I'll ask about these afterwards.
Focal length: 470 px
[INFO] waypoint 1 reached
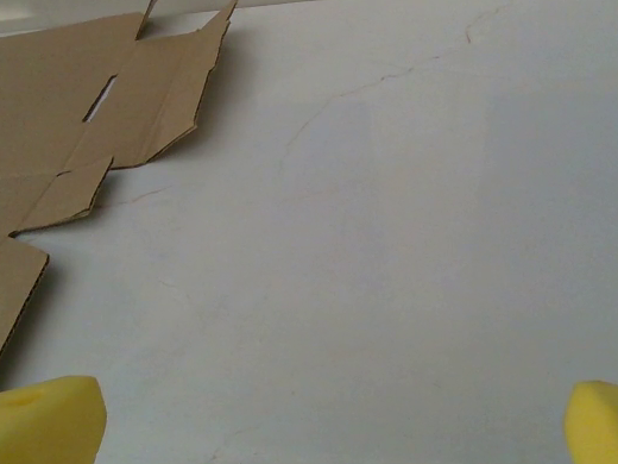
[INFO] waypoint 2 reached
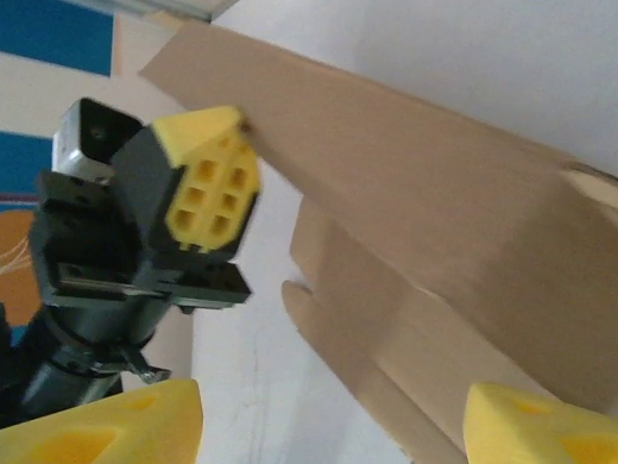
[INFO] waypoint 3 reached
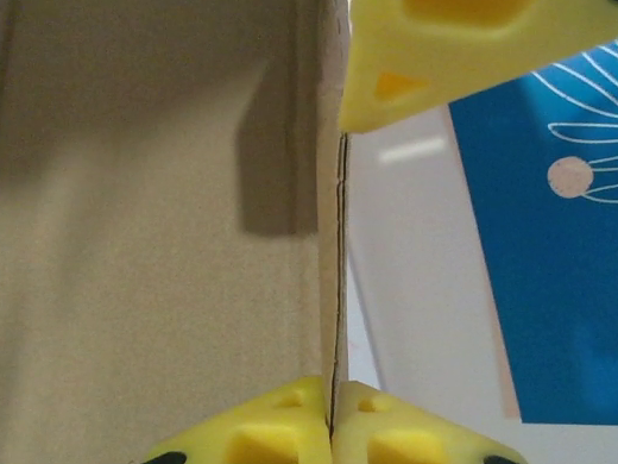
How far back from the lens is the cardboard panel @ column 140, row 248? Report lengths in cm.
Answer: 15.8cm
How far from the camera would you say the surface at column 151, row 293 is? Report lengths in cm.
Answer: 15.2cm
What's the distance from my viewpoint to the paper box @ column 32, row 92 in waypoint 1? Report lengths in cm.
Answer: 37.6cm
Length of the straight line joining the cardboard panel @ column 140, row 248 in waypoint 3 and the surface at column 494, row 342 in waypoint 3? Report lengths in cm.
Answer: 39.6cm
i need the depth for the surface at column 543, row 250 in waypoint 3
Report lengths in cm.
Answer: 42.0cm
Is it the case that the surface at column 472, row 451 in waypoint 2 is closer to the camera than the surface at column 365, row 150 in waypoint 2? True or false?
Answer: true
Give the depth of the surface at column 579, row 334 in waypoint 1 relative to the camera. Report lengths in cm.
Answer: 16.4cm
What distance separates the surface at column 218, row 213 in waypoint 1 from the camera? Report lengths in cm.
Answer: 24.3cm
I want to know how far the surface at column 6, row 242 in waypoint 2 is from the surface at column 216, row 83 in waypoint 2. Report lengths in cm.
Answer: 55.7cm
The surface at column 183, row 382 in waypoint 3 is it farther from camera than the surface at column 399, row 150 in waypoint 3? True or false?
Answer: false
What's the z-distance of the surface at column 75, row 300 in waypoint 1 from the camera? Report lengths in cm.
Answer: 22.4cm
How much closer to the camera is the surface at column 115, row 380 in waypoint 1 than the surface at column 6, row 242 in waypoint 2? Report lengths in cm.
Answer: 46.3cm
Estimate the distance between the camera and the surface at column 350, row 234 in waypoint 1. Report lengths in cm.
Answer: 21.6cm
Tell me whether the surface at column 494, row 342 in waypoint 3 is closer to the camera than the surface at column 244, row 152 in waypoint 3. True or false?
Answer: false
